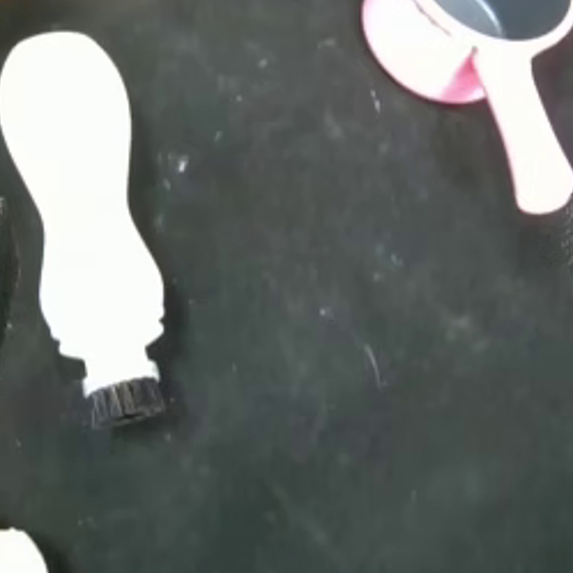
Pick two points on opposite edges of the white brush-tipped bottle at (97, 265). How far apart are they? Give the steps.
Physical size ≈ 14.7 cm
Edges: (47, 36), (132, 420)
Size in pixels = √((132 - 47)² + (420 - 36)²) = 393 px
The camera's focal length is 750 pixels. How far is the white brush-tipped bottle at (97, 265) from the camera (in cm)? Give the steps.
Depth = focal length × physical size / size in pixels = 750 × 14.7 / 393 = 28.1 cm
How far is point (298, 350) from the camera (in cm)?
29.5
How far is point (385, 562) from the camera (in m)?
0.272
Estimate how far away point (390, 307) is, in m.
0.311
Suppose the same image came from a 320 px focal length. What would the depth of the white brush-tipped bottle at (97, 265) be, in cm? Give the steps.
Depth = focal length × physical size / size in pixels = 320 × 14.7 / 393 = 12.0 cm
